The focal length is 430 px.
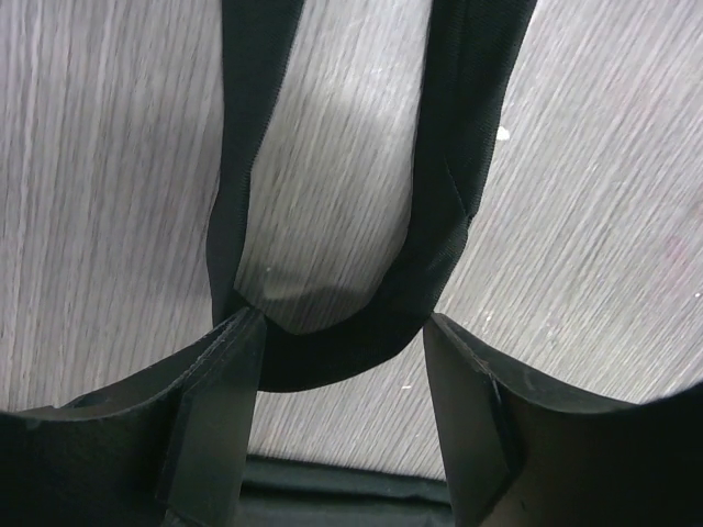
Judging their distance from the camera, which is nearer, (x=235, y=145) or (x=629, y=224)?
(x=235, y=145)

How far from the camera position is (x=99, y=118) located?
0.421 ft

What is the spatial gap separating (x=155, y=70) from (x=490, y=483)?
13.7 cm

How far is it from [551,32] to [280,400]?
6.77 inches

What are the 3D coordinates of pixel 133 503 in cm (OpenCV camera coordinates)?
(-3.3, 3.6, 6.5)

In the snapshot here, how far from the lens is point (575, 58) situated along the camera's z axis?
0.144 m

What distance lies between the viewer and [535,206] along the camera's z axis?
0.545 feet

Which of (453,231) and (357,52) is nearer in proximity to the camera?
(357,52)

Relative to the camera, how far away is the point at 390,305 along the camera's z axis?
0.170 metres

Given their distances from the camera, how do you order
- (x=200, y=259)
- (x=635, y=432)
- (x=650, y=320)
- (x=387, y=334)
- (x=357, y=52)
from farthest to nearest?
1. (x=650, y=320)
2. (x=387, y=334)
3. (x=200, y=259)
4. (x=357, y=52)
5. (x=635, y=432)

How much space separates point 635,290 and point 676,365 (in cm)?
6.2

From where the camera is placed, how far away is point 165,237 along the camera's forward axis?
14.7 cm

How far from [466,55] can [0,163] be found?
0.481 ft

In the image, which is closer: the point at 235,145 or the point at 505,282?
the point at 235,145

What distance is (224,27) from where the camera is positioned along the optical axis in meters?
0.123

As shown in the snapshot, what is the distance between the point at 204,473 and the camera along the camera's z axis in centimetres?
8.9

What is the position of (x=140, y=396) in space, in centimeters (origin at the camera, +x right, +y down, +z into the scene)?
(-3.7, 2.3, 7.5)

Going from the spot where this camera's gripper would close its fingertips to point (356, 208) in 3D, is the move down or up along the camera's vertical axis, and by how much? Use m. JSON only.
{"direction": "up", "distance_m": 0.039}

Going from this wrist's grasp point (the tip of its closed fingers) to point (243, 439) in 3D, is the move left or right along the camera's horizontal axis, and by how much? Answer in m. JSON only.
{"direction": "left", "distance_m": 0.028}

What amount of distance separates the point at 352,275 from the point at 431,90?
7.1cm

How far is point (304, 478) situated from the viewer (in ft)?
0.662

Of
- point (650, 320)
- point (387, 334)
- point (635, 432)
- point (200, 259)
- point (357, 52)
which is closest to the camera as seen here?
point (635, 432)

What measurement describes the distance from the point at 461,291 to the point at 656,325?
10.7 cm

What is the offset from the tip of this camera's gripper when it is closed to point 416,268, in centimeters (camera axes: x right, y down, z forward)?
(2.8, -1.7, 1.5)

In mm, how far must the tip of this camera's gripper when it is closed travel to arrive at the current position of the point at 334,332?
26

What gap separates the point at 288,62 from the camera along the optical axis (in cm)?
13.0

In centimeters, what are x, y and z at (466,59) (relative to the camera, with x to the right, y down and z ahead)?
(3.6, -6.5, 13.5)
